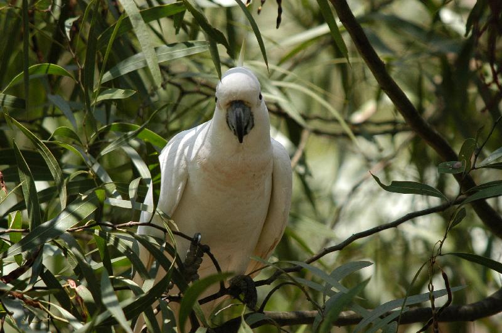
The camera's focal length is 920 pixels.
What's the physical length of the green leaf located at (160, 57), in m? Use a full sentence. The overall length of the green leaf located at (160, 57) works out to 0.125 m.
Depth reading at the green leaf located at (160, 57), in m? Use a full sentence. Seen from the camera, the green leaf located at (160, 57) lies at a depth of 1.052 m.
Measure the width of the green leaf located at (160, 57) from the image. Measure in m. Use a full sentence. The breadth of the green leaf located at (160, 57) is about 0.017 m.
